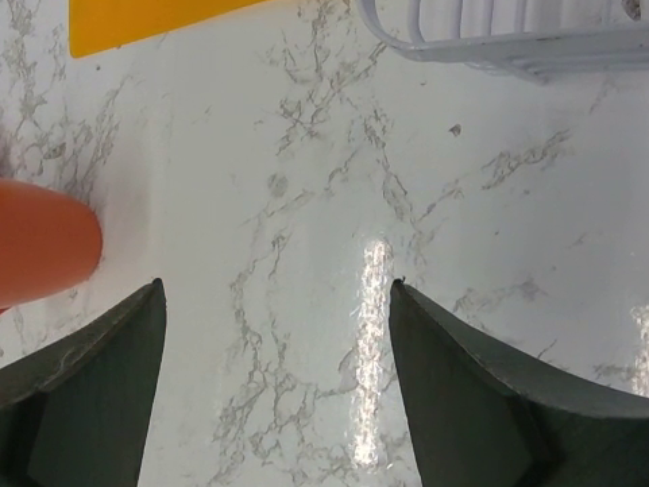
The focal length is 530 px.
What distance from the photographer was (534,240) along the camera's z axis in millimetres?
229

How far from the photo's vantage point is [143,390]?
0.12 meters

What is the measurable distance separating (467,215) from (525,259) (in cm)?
3.1

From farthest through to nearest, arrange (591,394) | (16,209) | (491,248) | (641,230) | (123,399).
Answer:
(16,209) → (491,248) → (641,230) → (123,399) → (591,394)

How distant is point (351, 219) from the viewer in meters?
0.27

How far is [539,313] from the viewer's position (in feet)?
0.75

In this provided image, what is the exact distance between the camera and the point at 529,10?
229mm

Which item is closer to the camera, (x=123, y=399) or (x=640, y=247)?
(x=123, y=399)

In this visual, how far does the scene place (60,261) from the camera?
1.025 feet

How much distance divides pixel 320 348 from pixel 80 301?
0.617 ft

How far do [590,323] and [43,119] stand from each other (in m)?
0.37

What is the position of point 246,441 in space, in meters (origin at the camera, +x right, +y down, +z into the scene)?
(-0.044, 0.111, 0.295)

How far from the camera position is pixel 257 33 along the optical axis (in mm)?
290

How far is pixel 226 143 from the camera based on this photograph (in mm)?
300

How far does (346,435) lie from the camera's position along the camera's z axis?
10.57 inches

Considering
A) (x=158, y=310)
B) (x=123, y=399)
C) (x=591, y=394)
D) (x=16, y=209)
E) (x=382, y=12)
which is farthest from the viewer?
(x=16, y=209)

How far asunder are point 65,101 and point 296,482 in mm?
298

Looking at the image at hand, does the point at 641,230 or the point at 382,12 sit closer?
the point at 641,230

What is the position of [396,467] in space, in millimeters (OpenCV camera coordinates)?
(34, 106, 257)

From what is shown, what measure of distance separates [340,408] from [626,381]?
126 millimetres

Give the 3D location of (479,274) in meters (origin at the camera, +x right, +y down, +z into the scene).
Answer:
(0.068, 0.014, 0.240)

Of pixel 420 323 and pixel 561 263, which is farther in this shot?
pixel 561 263

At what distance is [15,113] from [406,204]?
0.32 meters
